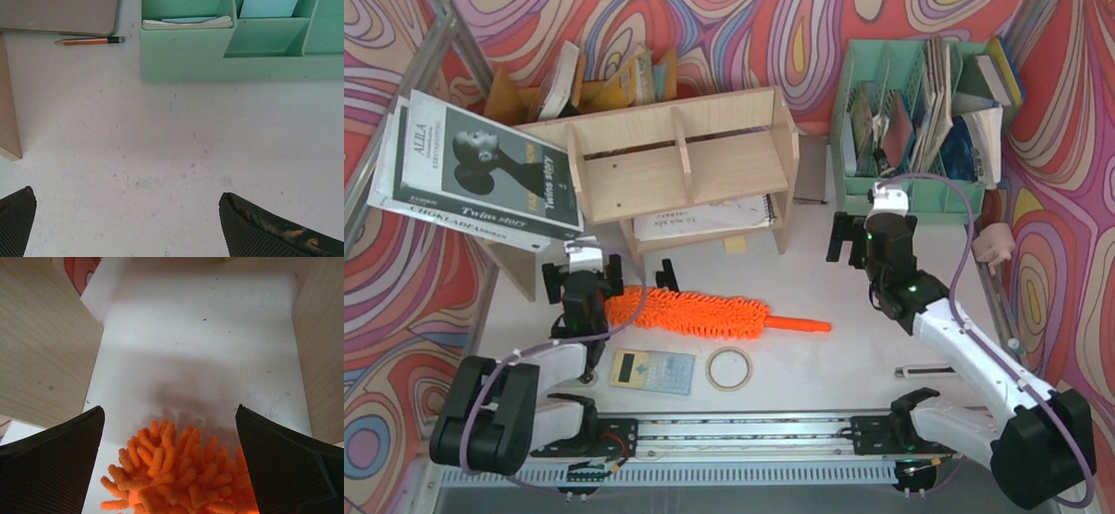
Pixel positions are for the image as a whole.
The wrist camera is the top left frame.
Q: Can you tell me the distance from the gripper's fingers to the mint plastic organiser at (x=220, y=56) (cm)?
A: Around 20.7 cm, I'd say.
